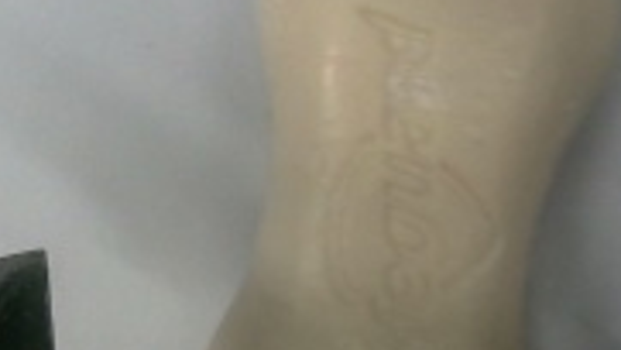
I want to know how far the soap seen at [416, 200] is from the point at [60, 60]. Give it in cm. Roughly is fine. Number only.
7

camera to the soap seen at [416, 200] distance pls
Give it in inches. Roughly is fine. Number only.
4

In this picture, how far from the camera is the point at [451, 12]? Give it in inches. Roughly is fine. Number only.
4

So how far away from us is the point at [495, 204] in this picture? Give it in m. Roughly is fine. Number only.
0.10

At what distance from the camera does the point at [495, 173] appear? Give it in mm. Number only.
104

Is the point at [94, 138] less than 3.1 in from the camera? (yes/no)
No.

